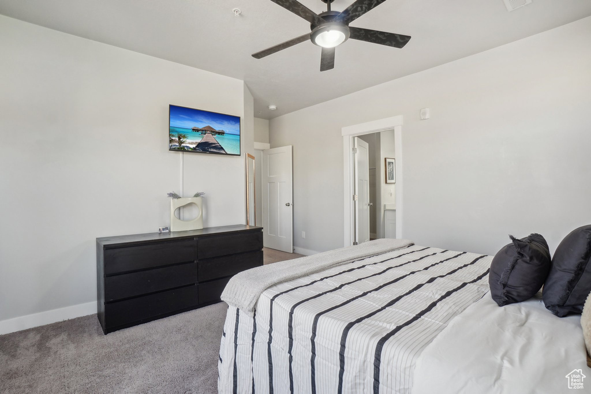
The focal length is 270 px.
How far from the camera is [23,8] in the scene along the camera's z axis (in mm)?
2146

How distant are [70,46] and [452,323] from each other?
141 inches

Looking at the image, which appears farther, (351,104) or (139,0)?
(351,104)

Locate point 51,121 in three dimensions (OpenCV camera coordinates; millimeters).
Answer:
(-2179, -674, 2418)

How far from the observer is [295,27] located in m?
2.40

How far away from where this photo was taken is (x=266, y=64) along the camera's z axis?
309 centimetres

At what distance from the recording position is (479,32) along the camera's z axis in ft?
8.20

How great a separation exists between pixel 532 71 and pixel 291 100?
289 cm

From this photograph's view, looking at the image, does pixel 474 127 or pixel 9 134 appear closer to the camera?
pixel 9 134

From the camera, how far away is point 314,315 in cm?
108

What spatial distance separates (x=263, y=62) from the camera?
3041 millimetres

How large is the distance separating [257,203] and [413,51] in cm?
368

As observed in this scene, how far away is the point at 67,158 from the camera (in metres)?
2.49

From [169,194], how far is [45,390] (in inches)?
71.2

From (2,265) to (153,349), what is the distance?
4.95 feet

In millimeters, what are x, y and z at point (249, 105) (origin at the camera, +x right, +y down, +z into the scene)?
(-664, -1320, 3926)

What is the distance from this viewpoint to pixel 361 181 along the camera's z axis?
432 cm

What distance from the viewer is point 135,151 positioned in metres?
2.83

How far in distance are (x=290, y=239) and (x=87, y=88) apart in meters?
3.48

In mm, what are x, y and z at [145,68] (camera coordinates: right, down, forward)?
(-1598, -1362, 2883)

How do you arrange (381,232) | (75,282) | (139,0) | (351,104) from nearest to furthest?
(139,0) → (75,282) → (351,104) → (381,232)

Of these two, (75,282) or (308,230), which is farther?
(308,230)

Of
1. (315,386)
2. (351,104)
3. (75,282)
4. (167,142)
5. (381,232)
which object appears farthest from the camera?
(381,232)
